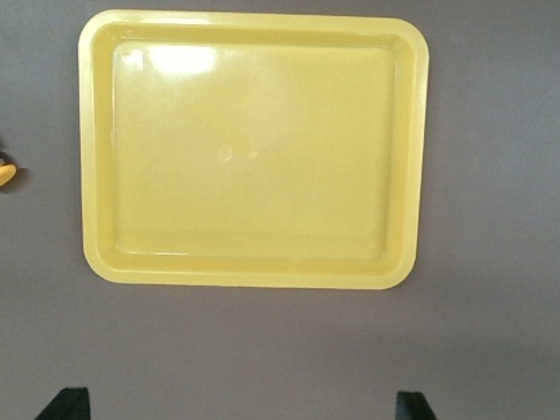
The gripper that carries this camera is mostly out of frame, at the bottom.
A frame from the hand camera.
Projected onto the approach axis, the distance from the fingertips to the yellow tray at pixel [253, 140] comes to 15.1 in.
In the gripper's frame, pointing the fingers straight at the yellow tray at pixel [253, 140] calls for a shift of 0.6 in left and 3.6 in up.
